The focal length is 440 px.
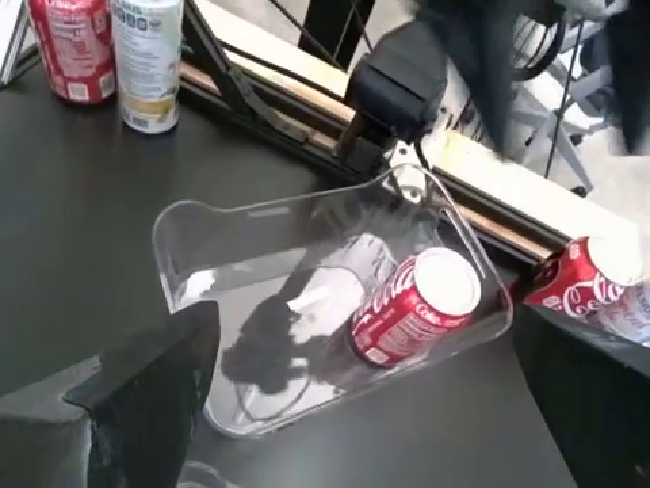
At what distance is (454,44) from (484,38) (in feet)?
0.06

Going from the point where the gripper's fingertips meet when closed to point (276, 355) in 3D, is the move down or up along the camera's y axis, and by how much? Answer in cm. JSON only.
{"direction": "down", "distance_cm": 8.0}

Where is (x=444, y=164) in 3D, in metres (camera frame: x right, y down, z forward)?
(0.151, -0.100, 0.556)

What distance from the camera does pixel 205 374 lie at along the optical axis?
3.78 inches

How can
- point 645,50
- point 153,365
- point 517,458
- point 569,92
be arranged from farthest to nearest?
point 569,92 > point 517,458 > point 645,50 > point 153,365

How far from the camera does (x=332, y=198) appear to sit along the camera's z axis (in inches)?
15.71

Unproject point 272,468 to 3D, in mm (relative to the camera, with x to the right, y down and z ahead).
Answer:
(-41, 176, 343)

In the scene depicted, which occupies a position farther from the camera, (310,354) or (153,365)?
(310,354)

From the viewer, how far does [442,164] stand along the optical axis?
0.55m

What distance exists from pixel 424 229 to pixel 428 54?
17.4 cm

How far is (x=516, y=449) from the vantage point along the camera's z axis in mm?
411

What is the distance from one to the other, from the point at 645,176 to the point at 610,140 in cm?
26.5

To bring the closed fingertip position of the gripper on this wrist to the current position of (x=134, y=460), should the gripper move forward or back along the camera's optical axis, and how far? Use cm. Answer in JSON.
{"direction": "back", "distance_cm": 4.1}

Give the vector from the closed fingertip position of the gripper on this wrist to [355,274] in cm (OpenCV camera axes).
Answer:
(2.1, 1.3, 34.6)

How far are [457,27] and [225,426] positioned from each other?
0.31 metres

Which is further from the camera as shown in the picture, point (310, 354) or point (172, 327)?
point (310, 354)

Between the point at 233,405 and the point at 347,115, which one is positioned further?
the point at 347,115

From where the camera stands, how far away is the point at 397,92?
0.41 metres

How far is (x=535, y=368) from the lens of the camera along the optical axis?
9.5cm

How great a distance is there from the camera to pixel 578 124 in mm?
1952

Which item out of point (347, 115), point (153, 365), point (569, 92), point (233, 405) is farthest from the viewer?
point (569, 92)

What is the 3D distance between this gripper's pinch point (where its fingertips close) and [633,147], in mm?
183

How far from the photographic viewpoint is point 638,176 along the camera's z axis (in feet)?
7.44

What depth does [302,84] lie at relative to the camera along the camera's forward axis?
22.39 inches

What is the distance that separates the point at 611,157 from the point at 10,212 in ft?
8.66

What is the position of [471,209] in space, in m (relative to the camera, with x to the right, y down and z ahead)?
(0.183, -0.043, 0.547)

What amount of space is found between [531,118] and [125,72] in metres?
1.97
